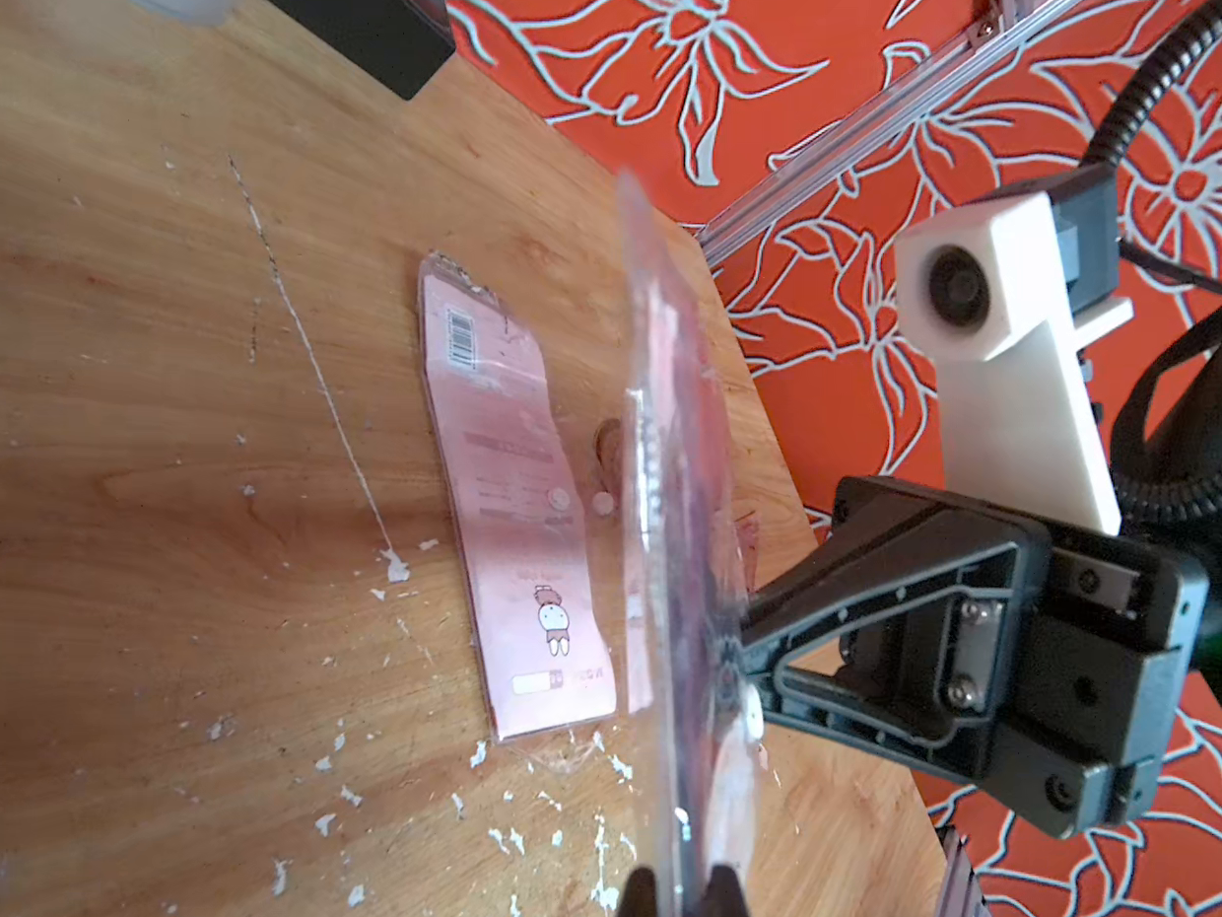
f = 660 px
Give an estimate of the overall length of the pink ruler set pouch.
1. 46 mm 2. 21 mm 3. 222 mm 4. 101 mm
3.
how far away is the pink ruler set pouch from the camera in this shot
1. 338 mm 2. 167 mm 3. 685 mm
1.
